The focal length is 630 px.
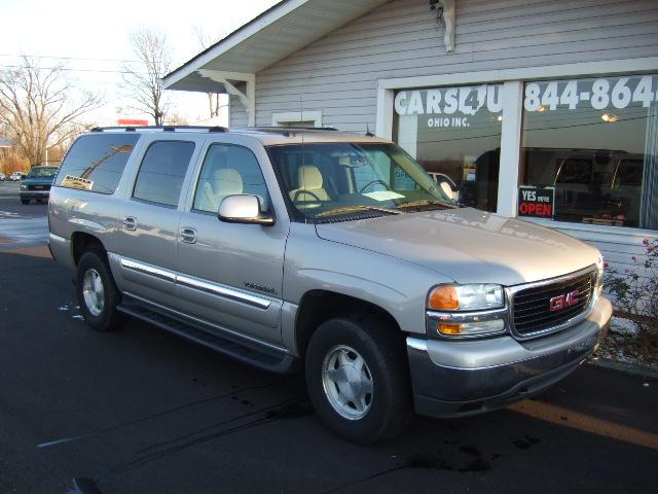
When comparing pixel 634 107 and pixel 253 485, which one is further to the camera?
pixel 634 107

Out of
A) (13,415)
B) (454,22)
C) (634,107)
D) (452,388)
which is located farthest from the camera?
(454,22)

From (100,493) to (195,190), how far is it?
2.39 metres

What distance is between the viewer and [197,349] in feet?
19.1

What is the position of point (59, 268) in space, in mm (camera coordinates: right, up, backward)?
(-4284, -335, -9969)

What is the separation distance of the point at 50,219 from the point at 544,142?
5.87m

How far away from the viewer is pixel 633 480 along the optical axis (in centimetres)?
351

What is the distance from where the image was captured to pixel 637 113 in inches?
275

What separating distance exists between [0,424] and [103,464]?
101cm

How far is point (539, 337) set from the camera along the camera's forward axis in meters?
3.61

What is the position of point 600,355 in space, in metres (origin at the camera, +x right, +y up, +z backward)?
(2.46, -0.98, -5.69)

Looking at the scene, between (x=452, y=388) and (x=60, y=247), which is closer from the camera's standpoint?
(x=452, y=388)

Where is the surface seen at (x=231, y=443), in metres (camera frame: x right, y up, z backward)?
(-0.61, -1.23, -3.94)

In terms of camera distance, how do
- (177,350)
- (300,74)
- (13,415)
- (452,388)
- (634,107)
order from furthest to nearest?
(300,74) > (634,107) > (177,350) > (13,415) > (452,388)

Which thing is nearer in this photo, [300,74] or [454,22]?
[454,22]

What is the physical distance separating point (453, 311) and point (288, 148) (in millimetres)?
1931

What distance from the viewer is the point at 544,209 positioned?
25.7ft

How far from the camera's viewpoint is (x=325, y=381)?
3.97 m

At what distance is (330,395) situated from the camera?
398 centimetres

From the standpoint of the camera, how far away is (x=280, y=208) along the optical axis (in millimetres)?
4238

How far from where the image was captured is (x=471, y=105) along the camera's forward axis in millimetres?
8383

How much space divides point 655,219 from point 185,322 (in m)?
5.22

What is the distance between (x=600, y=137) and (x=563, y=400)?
387 cm
